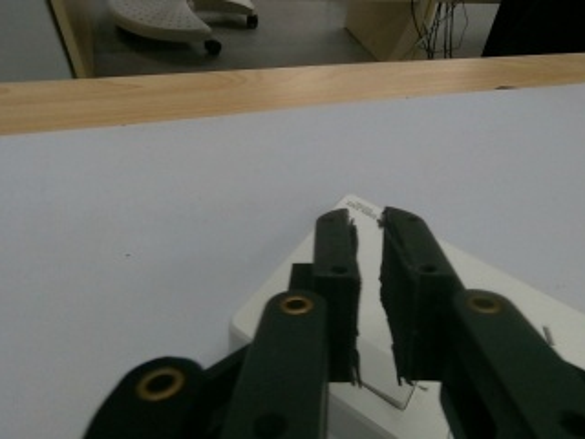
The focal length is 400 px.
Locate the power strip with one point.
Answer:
[518, 304]

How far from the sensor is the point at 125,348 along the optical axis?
154 mm

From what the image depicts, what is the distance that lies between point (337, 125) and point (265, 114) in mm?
48

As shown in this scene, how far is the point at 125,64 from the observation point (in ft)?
5.040

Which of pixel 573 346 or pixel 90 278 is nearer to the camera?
pixel 573 346

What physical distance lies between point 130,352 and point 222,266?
1.96 inches

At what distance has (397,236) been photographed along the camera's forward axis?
0.093 metres

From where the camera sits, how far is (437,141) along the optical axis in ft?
0.867

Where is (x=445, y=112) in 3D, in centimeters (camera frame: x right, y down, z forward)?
(11.5, -8.1, 29.1)

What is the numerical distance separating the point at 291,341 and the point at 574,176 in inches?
10.73

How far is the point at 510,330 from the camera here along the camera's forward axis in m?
0.062

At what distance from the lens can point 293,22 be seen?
1.968 meters

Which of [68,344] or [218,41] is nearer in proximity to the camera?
[68,344]

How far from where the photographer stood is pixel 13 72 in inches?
46.17

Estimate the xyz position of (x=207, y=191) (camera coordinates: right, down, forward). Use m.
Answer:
(-0.044, -0.015, 0.214)

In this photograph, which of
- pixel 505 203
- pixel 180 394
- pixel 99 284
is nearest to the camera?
pixel 180 394

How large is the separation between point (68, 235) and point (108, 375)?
74 millimetres

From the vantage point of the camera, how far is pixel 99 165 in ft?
0.728
